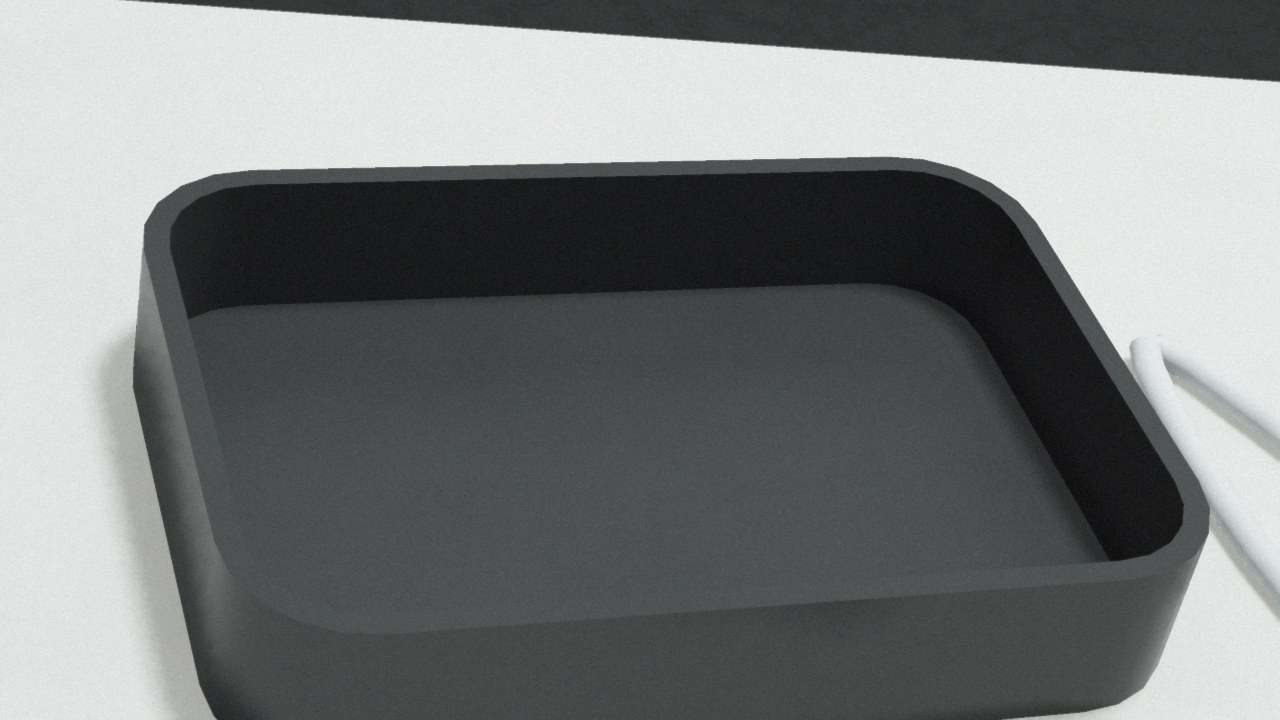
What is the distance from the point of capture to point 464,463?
1.478ft

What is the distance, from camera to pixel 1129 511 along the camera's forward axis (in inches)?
17.77

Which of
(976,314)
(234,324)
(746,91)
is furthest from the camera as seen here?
(746,91)

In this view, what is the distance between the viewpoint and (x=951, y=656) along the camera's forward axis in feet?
1.368

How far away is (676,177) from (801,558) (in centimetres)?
7.3

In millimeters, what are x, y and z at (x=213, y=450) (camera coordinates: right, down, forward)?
(-60, 13, 405)

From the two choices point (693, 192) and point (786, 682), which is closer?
point (786, 682)

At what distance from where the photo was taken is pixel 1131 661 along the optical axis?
43.1 cm

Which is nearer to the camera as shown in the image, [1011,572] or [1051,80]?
[1011,572]

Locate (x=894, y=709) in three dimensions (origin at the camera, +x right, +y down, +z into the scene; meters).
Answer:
(0.037, 0.051, 0.421)

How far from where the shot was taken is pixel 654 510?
44.9cm

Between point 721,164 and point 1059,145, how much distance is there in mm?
102

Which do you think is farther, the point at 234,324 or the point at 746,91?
the point at 746,91

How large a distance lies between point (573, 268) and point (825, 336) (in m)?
0.045

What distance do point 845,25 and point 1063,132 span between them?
165.1 centimetres

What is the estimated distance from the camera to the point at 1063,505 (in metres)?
0.467

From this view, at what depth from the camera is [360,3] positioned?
6.911 feet

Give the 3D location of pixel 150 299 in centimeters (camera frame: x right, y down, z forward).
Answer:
(-7.4, -0.9, 43.5)

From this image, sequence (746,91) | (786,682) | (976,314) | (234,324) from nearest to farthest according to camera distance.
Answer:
(786,682) < (234,324) < (976,314) < (746,91)

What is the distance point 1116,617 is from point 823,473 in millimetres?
61

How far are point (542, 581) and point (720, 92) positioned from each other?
5.98 inches

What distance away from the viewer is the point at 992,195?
1.612 feet

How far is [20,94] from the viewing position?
0.514 m
